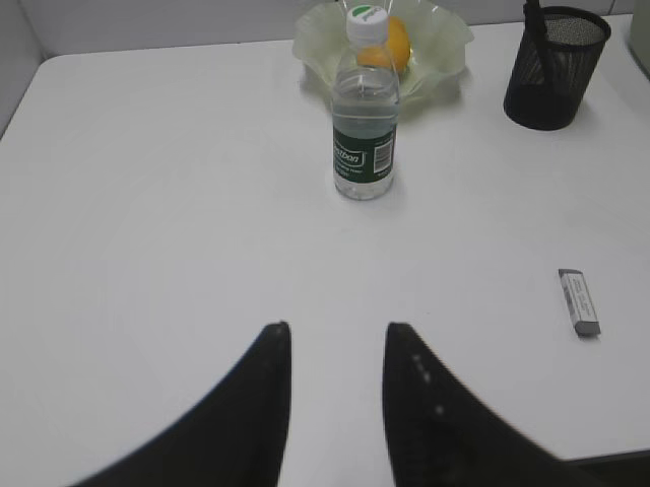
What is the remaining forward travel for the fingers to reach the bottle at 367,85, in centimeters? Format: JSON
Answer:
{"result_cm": 31.7}
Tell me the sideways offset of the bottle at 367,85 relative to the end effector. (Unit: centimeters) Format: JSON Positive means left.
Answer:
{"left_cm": -2.9}
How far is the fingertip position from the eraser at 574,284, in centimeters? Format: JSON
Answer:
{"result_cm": 34.6}
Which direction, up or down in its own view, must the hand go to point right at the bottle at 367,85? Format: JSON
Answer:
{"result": "up"}
